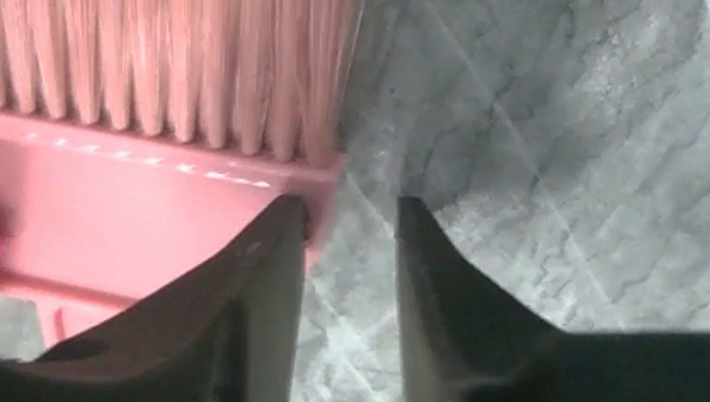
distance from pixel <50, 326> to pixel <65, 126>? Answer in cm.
Approx. 6.2 cm.

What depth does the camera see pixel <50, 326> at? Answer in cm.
Approx. 18.9 cm.

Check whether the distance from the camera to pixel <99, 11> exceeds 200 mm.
No.

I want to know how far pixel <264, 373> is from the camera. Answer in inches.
Approx. 4.6 in.

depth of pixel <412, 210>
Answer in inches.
Approx. 5.2 in.

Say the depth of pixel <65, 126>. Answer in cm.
Approx. 14.9 cm.

